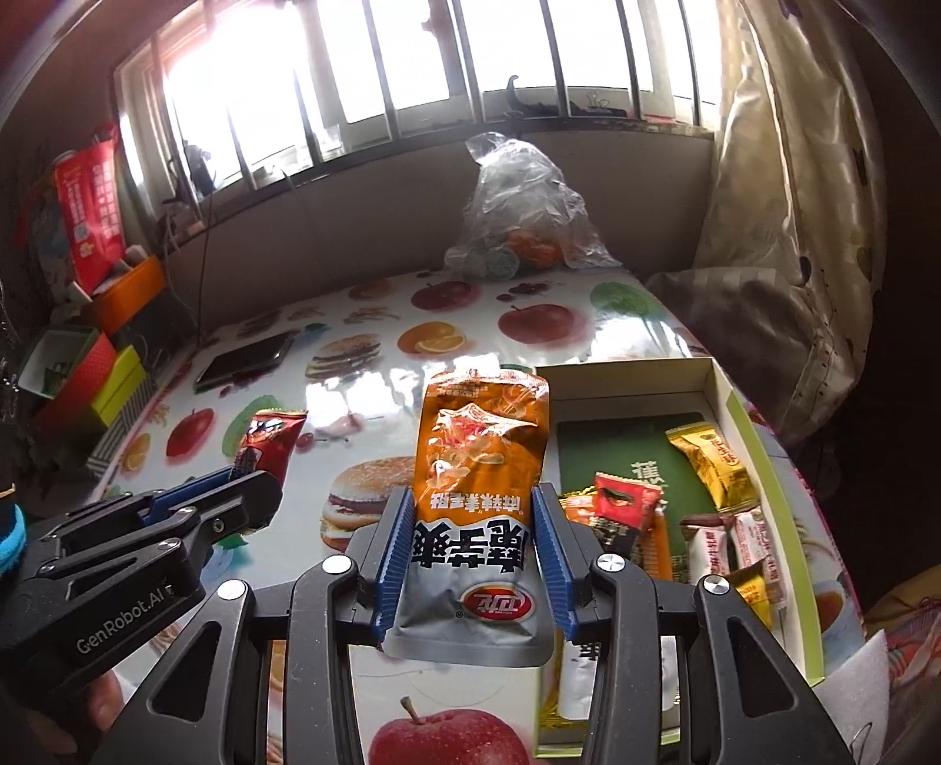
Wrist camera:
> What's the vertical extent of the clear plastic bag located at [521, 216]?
About 18.1 cm
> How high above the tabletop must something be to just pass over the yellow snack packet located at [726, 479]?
About 2.9 cm
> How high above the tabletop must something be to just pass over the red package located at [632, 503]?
About 4.6 cm
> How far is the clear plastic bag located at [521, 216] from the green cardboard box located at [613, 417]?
About 29.1 cm
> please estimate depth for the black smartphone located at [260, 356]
About 42.8 cm
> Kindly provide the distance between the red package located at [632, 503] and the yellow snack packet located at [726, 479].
About 7.0 cm
